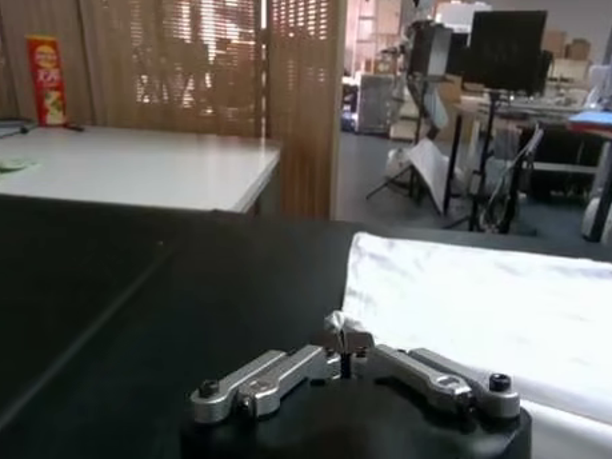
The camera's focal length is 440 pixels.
Query: which one is more distant the point at (254, 286) or the point at (223, 239)
Result: the point at (223, 239)
Query: Distance of the point at (500, 364) from the lens?
Result: 12.0 inches
Query: So how far is the point at (224, 132) from the point at (540, 206)?
Result: 118.4 inches
Query: Measure how far the point at (307, 282) and the point at (500, 364) are from each other.
Result: 7.0 inches
Query: Now find how far the point at (223, 239) is from the point at (340, 274).
Result: 5.7 inches
Query: Which is more close to camera, the point at (340, 274) or the point at (224, 132)?
Result: the point at (340, 274)
Query: Which one is closer to the lens, the point at (540, 206) or the point at (307, 282), in this image?
Result: the point at (307, 282)
